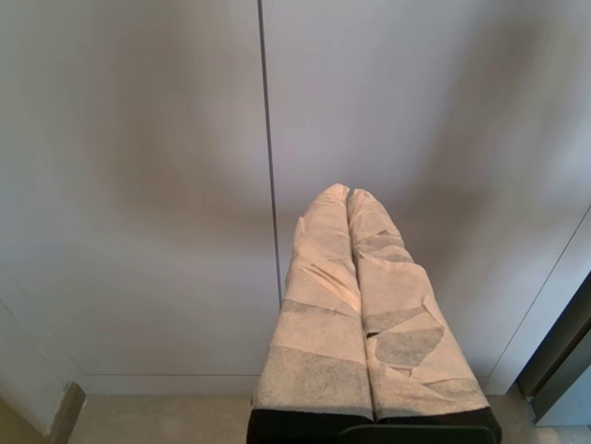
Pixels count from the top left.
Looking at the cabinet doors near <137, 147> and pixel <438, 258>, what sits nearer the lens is the cabinet doors near <137, 147>.
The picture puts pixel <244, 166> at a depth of 59.0 cm.
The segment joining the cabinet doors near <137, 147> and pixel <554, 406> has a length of 94.3 cm.
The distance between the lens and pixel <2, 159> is 56.8 cm.
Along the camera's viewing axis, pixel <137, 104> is 52.3 cm out.
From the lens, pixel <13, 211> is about 62.6 cm away.
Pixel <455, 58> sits 49.3 cm from the camera.
